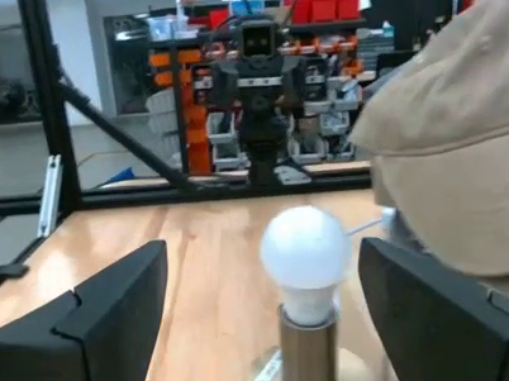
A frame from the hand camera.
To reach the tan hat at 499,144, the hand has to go right.
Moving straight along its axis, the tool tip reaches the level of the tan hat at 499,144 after 4 inches.
